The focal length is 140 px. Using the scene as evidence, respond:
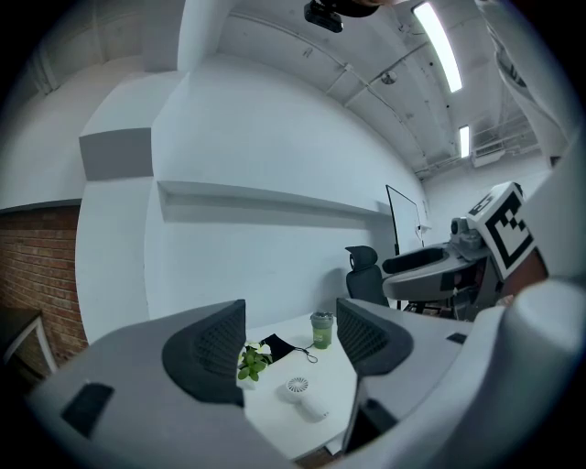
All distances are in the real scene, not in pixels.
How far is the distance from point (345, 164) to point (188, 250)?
131.5 centimetres

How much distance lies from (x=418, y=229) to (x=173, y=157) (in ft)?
8.41

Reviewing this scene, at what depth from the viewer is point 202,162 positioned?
0.55 m

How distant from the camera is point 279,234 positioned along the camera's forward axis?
0.86 m

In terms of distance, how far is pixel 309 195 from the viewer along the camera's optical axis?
0.83 metres

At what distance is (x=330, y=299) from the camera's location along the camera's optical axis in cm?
97.5

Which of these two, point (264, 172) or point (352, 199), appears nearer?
point (264, 172)

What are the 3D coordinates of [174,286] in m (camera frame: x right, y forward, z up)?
(-0.583, 0.538, -0.267)

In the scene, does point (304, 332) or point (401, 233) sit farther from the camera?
point (401, 233)

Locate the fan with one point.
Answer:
[299, 391]

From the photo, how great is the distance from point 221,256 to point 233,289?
0.19 metres

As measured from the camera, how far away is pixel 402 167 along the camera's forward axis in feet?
7.34

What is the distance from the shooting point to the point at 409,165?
8.771ft

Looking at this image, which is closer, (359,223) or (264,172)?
(264,172)

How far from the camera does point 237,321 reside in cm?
7.9

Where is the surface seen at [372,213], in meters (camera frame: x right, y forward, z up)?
(0.824, 1.297, 0.192)

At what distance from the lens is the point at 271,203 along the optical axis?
34.04 inches

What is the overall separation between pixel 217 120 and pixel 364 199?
1261 millimetres
